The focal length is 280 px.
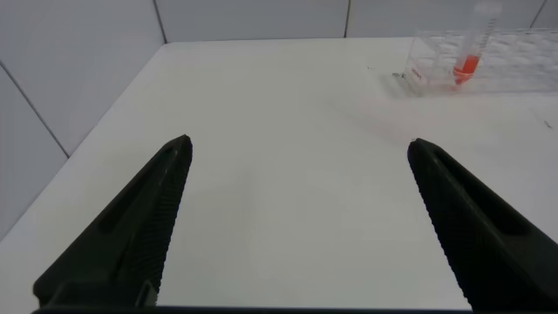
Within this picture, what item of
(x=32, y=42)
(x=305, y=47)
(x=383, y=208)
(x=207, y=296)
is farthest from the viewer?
(x=305, y=47)

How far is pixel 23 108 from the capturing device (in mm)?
295

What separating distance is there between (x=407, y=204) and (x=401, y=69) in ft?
0.98

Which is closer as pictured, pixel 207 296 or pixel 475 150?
pixel 207 296

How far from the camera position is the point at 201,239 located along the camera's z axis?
0.26m

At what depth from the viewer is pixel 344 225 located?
0.27 metres

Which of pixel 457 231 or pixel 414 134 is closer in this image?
pixel 457 231

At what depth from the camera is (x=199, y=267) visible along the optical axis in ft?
0.80

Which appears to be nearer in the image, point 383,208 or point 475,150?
point 383,208

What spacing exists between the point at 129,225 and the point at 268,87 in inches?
16.00

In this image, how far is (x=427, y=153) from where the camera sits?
10.0 centimetres

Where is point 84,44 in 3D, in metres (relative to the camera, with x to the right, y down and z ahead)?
(-0.256, -0.150, 0.377)

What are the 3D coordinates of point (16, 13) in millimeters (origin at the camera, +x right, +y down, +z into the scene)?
(-264, -146, 287)

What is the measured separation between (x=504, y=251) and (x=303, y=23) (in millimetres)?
613

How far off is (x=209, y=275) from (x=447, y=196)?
0.21 meters

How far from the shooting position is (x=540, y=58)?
1.563 ft

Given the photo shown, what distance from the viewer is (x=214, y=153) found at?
34.8cm

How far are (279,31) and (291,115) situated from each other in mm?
293

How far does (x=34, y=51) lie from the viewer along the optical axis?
30.6 centimetres

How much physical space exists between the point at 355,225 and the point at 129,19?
0.49m

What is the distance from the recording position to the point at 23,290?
0.769 feet

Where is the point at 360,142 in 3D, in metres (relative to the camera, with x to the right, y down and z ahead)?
(0.110, -0.017, 0.355)

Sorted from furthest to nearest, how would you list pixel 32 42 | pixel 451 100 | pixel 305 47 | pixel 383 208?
pixel 305 47 > pixel 451 100 > pixel 32 42 > pixel 383 208
